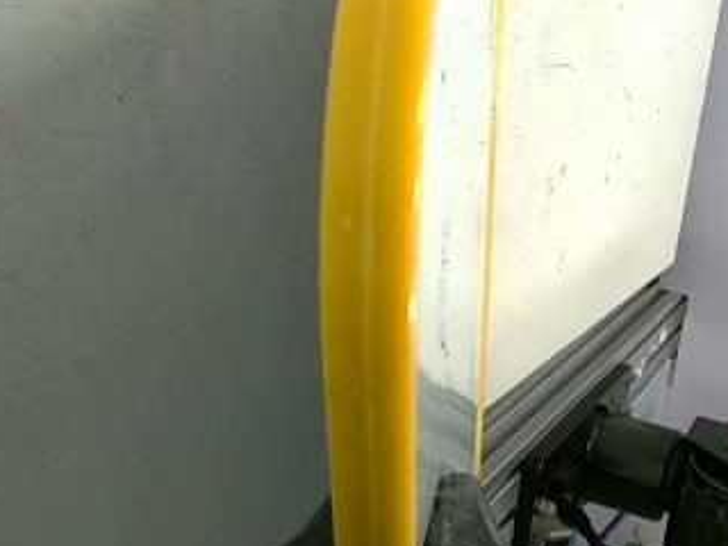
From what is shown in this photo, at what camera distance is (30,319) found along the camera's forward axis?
18.2cm

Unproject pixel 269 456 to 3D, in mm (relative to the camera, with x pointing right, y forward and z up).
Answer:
(-28, 264, -54)

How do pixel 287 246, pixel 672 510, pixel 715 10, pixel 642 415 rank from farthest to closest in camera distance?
1. pixel 642 415
2. pixel 715 10
3. pixel 672 510
4. pixel 287 246

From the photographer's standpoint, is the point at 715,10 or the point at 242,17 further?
the point at 715,10

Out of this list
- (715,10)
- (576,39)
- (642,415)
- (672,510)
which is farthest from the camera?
(642,415)

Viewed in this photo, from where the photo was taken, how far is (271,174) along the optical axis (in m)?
0.242

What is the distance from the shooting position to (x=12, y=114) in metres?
0.172

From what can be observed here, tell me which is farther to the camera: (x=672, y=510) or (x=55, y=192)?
(x=672, y=510)

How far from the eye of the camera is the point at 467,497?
4.85 inches

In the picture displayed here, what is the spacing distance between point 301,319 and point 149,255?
6.8 centimetres

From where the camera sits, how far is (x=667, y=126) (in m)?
0.621

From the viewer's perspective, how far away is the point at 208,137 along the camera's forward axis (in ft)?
0.715

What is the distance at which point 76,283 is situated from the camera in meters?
0.191

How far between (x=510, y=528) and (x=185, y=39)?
372 millimetres

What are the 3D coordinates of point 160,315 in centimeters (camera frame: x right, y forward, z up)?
(-4.7, 21.3, -1.0)

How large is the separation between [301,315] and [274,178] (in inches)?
1.72

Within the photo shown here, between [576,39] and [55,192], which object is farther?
[576,39]

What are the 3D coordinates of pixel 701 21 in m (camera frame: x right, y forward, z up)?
(0.243, 0.646, 0.180)

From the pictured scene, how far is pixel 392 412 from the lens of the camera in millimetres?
61

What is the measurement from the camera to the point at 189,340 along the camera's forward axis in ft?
0.737

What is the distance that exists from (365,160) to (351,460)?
0.068 feet

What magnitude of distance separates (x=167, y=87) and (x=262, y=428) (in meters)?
0.102

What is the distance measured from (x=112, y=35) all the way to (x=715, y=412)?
75.6 centimetres
